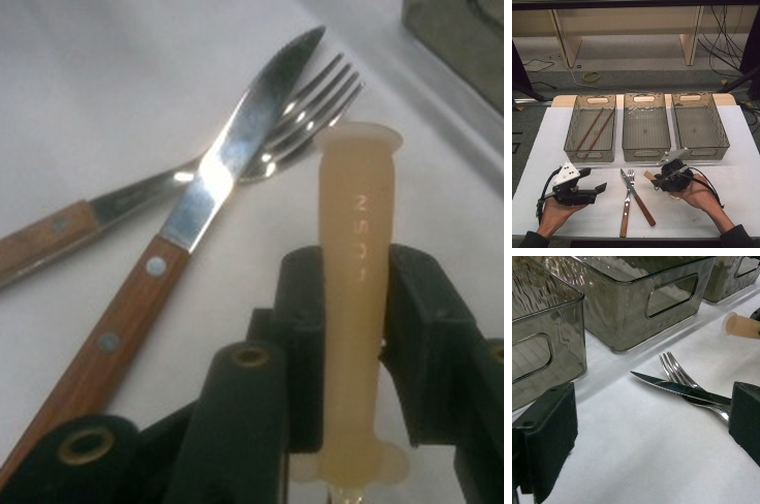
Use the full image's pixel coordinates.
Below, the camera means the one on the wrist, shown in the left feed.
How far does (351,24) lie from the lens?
0.188 metres

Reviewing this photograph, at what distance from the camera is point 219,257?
6.32 inches

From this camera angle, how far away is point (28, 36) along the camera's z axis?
8.60 inches

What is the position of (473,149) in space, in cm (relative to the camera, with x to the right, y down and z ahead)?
(8.0, -3.7, 15.6)

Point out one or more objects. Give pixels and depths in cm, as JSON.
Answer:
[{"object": "spoon", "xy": [355, 253], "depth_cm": 8.1}]

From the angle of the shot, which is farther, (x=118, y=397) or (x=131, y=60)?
(x=131, y=60)

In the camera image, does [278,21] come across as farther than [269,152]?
Yes

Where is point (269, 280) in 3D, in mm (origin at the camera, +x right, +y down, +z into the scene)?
(7, 10, 154)

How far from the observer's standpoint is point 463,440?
0.219 feet

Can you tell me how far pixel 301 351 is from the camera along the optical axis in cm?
6.8

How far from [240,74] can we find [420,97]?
0.073 metres

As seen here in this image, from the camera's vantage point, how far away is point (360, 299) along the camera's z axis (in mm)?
81

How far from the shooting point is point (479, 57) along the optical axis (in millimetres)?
150

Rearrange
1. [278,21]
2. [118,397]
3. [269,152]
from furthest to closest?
[278,21] → [269,152] → [118,397]

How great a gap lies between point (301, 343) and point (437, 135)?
12.5 centimetres

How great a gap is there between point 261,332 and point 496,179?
0.116m

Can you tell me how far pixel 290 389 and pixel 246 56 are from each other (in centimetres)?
16.1

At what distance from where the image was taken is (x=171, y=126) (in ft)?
0.609
